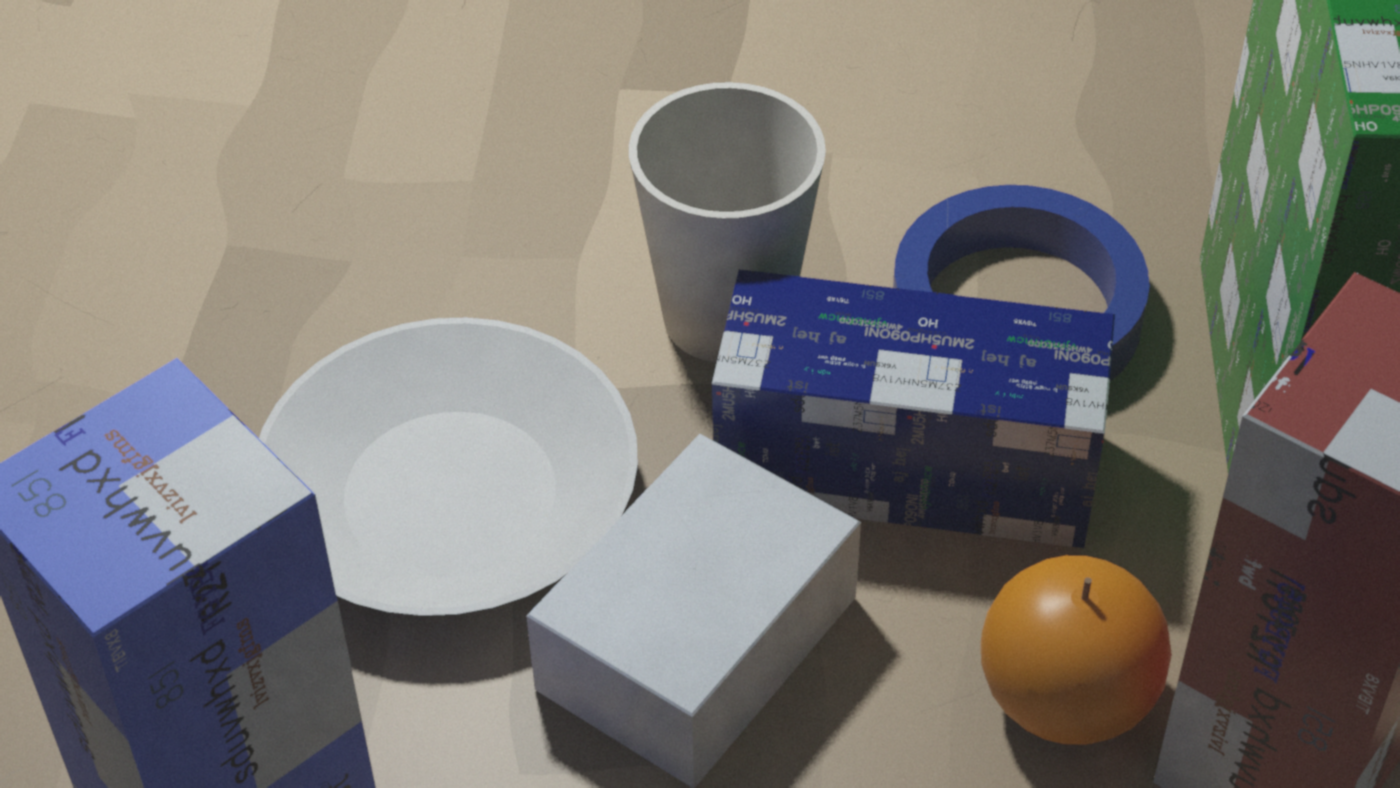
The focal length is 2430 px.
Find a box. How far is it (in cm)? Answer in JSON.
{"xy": [918, 403], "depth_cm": 87.6}
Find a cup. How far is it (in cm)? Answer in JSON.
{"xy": [722, 172], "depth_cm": 97.9}
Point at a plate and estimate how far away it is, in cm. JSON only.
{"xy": [456, 462], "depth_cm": 94.4}
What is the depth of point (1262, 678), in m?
0.774
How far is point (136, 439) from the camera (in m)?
0.690
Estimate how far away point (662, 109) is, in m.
0.946
